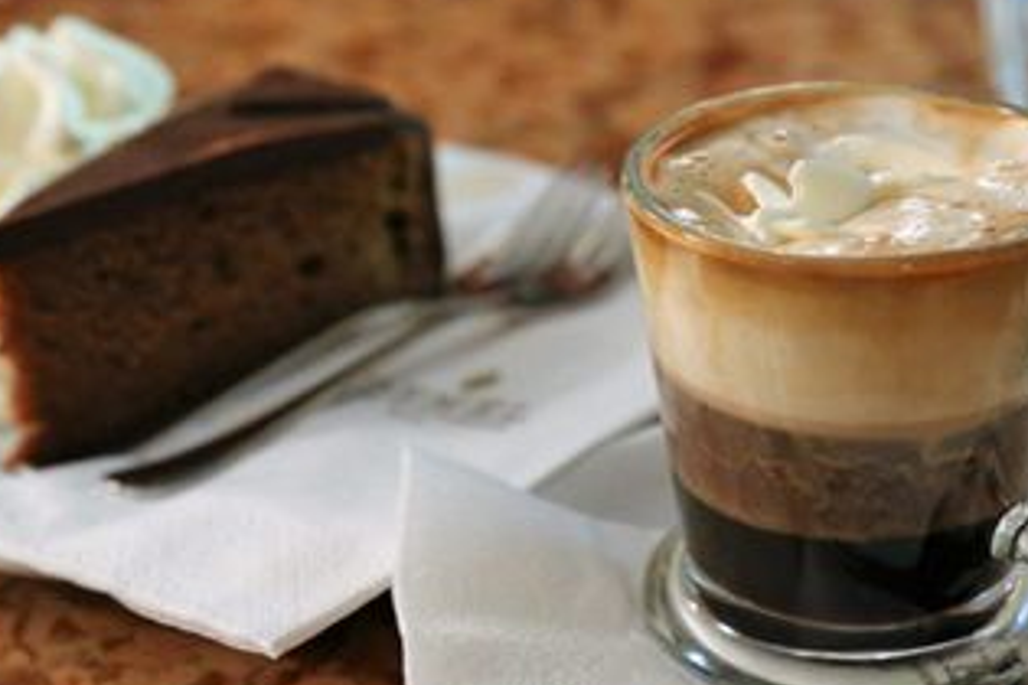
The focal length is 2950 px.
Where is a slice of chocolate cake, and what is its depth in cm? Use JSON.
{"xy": [203, 256], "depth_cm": 55.2}
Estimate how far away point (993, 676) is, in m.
0.44
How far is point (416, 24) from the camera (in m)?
0.74
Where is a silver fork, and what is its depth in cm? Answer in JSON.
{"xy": [484, 285], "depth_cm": 58.4}
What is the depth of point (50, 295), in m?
0.53
